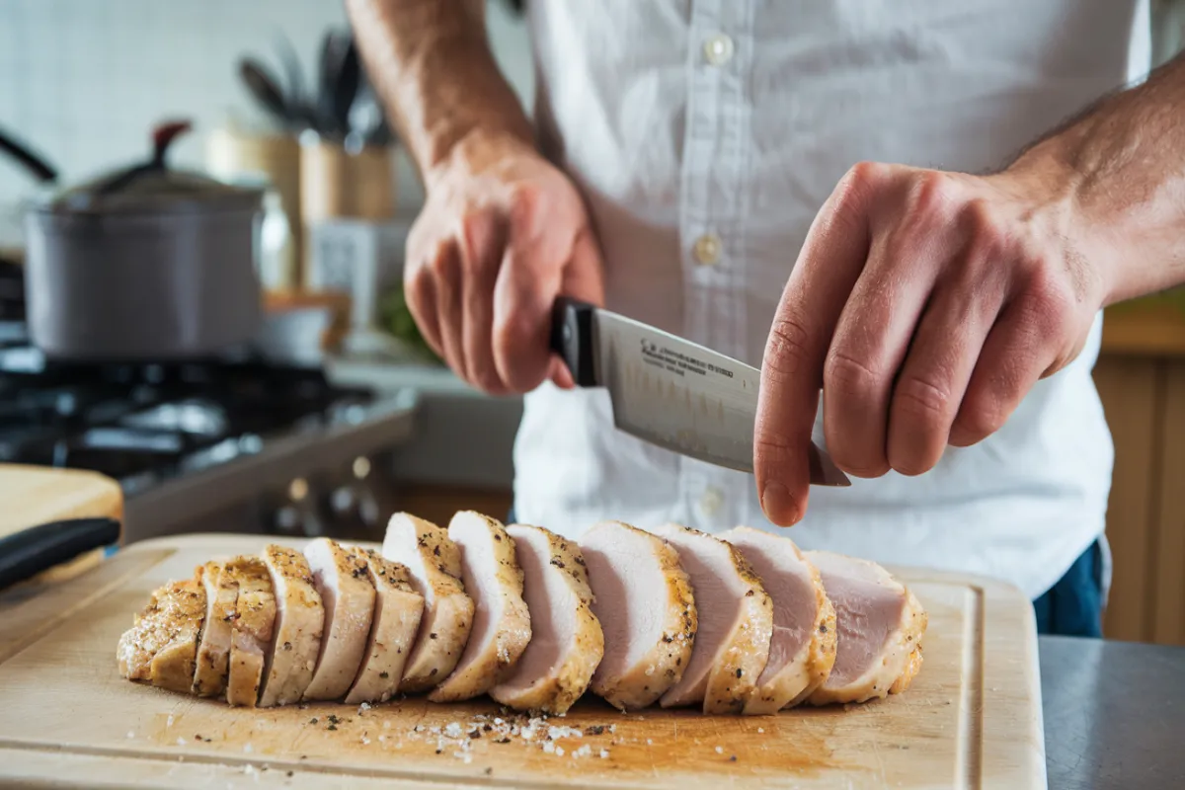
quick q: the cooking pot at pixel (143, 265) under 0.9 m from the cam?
no

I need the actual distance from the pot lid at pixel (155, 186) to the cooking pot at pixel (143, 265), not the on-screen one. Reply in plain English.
The distance is about 0.08 m.

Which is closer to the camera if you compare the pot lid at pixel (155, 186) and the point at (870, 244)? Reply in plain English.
The point at (870, 244) is closer to the camera.

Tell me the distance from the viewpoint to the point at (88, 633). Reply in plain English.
That's 1.15 m.

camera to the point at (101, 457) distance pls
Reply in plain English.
Maybe 1.58 m.

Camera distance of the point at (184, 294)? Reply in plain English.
1.65 m from the camera.

